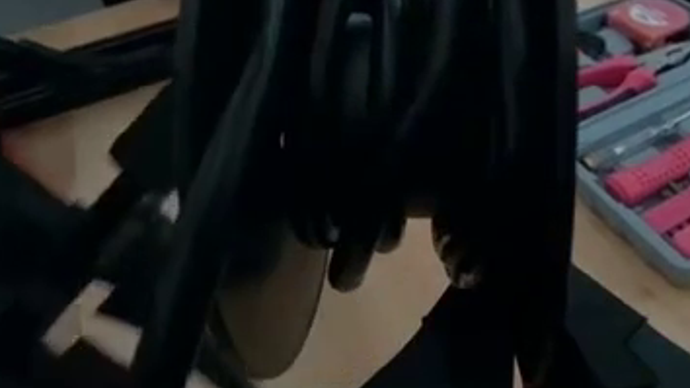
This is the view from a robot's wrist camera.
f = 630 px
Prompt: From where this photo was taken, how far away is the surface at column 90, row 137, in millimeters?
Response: I'd estimate 556mm.

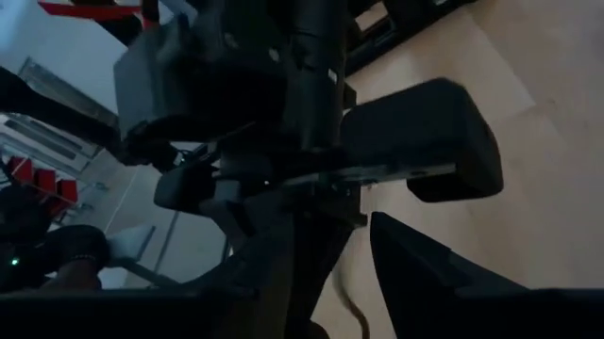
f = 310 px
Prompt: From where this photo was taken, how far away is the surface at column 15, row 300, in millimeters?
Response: I'd estimate 35mm.

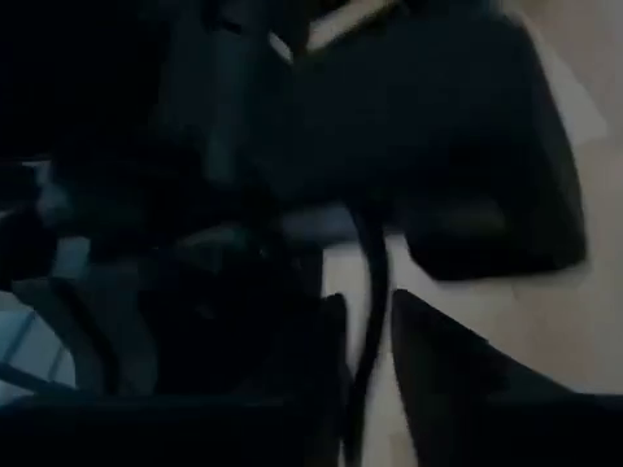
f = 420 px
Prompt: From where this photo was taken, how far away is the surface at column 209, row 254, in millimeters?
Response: I'd estimate 83mm.

